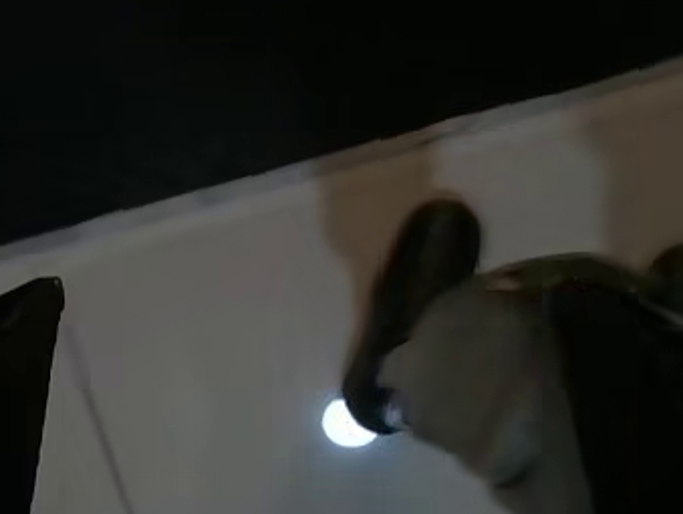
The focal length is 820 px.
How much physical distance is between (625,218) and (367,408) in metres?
0.257

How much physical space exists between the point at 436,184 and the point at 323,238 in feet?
0.327

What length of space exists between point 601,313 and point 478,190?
0.576 meters

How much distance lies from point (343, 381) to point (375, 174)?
17.3 cm

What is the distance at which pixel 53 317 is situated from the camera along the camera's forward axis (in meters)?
0.105

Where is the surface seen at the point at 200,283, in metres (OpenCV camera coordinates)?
(-0.114, 0.021, 0.662)

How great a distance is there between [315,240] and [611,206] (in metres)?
0.238

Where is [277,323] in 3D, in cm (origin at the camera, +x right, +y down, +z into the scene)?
(-5.3, 5.4, 67.2)

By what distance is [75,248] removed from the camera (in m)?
0.648

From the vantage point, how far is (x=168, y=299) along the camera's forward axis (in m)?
0.661

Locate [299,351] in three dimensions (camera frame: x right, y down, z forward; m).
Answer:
(-0.035, 0.077, 0.677)

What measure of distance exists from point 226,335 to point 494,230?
232mm

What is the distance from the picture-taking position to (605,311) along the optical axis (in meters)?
0.100

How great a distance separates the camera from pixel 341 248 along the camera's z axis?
2.186 ft

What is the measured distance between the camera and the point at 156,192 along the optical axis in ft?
2.110

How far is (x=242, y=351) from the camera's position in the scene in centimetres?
67.4

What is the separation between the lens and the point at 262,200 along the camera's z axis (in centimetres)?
65.6

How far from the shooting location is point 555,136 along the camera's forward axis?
66.9cm
